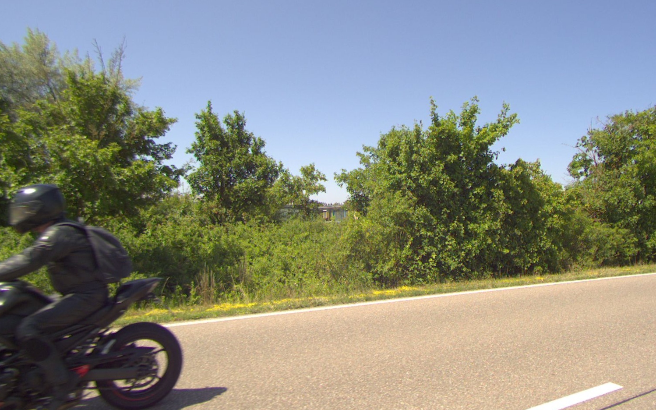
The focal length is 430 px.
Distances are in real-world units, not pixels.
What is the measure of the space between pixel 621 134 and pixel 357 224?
12986mm

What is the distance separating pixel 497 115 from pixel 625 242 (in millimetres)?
7760

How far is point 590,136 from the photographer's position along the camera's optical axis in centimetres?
1913

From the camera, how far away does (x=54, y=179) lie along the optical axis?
27.8ft

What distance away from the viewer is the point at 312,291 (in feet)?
13.3

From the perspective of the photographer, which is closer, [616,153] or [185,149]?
[185,149]

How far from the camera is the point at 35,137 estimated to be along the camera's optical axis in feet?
29.8

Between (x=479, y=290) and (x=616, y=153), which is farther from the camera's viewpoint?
(x=616, y=153)

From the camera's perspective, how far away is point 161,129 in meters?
10.4

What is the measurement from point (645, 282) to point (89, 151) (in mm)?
12184

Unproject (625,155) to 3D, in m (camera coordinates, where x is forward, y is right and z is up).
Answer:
(18.56, 12.85, 2.05)

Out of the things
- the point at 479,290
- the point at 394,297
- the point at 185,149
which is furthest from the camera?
the point at 185,149

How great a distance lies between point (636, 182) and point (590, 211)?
190 centimetres

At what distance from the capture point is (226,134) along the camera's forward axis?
17.1 meters

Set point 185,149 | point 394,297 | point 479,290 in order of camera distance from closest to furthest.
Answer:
1. point 394,297
2. point 479,290
3. point 185,149

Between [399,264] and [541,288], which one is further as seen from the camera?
[399,264]

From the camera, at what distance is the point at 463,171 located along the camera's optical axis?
12520mm

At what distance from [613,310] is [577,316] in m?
0.97

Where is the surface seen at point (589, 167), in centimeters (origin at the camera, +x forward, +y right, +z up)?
(1845, 1122, 152)

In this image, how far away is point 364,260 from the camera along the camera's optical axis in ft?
35.5

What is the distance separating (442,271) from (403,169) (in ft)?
9.45

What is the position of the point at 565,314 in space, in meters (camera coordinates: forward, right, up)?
(6.49, 3.61, -1.60)

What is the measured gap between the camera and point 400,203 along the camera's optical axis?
1141cm
